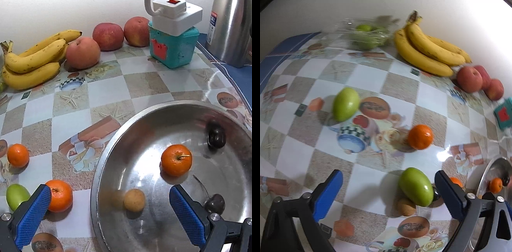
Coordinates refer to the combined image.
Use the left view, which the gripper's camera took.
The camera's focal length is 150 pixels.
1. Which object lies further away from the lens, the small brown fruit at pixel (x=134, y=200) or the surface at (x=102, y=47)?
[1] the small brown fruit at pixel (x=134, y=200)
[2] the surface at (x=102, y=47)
2
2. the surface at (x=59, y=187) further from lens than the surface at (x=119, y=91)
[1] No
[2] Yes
1
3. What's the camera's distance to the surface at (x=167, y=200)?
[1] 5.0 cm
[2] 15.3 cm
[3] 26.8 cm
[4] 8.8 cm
2
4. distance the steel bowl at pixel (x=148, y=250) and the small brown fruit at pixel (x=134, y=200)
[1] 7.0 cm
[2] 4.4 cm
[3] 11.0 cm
1
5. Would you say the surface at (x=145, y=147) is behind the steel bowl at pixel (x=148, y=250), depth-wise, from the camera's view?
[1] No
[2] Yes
2
